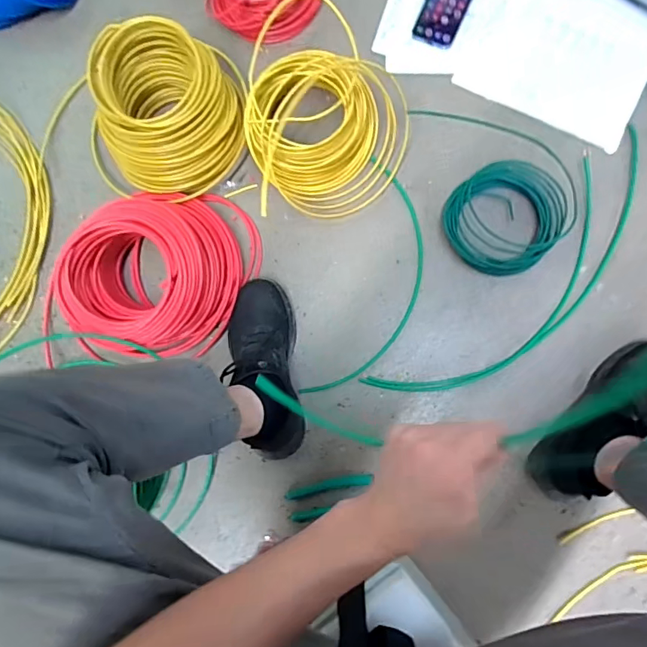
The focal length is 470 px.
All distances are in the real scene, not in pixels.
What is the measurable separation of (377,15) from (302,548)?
2.861 feet

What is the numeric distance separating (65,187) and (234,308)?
39.8 cm

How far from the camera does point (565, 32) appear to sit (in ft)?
2.554

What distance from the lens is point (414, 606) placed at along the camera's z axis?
1.606 ft

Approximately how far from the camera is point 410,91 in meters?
0.821

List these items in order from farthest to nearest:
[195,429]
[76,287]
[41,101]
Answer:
[41,101]
[76,287]
[195,429]

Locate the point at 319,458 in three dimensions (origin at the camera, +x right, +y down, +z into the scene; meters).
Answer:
(-0.007, 0.211, 0.728)

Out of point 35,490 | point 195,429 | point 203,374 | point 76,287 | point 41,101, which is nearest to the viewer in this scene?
point 35,490

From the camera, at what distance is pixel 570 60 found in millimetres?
790

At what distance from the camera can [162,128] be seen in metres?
0.738

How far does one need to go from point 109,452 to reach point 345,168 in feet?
1.893

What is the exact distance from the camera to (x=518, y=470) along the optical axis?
0.712 meters

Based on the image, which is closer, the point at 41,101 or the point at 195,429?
the point at 195,429

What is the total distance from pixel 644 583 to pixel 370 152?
2.541 feet

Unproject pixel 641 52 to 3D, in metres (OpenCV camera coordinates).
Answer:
(0.531, -0.452, 0.772)

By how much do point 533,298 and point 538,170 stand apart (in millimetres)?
202

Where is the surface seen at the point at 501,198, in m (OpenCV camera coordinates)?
(0.292, -0.204, 0.758)

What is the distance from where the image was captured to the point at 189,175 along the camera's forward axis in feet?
2.567

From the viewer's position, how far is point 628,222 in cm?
74.3

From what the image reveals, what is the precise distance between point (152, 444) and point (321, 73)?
1.885ft

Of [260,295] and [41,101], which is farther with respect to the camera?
[41,101]

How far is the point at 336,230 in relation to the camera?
79.5 cm

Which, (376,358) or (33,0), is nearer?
(376,358)
